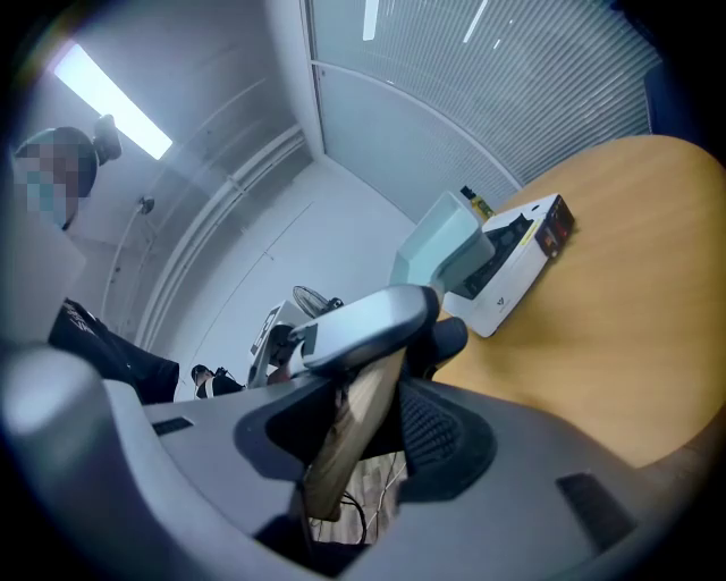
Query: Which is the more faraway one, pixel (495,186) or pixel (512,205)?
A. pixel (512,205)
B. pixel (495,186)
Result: B
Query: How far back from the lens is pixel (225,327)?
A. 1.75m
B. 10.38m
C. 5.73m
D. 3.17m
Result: A
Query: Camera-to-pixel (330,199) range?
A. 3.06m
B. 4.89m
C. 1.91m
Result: C
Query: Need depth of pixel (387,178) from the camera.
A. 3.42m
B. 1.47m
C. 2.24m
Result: B
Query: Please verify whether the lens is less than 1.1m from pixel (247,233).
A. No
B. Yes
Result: A
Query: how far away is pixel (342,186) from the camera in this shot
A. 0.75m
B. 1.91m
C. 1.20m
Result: B
